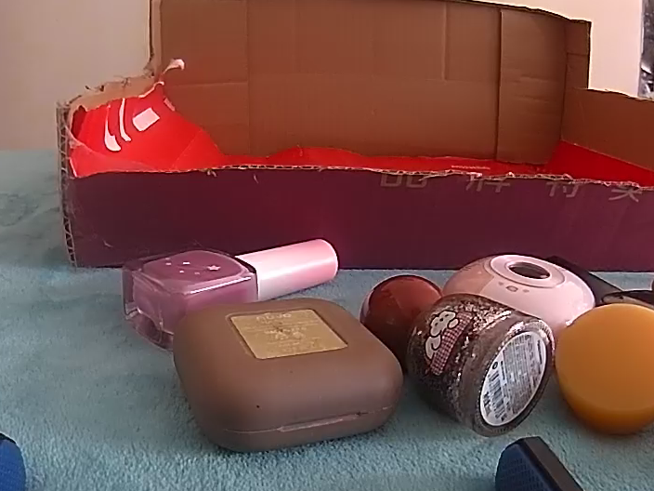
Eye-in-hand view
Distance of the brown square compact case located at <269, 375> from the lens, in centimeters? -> Roughly 12.0 centimeters.
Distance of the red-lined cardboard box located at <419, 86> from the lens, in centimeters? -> Roughly 44.4 centimeters.
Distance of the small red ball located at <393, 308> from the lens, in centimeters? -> Roughly 15.3 centimeters.
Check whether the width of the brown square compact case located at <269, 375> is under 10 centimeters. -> Yes.
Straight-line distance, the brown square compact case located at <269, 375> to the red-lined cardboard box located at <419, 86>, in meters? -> Roughly 0.393 meters.
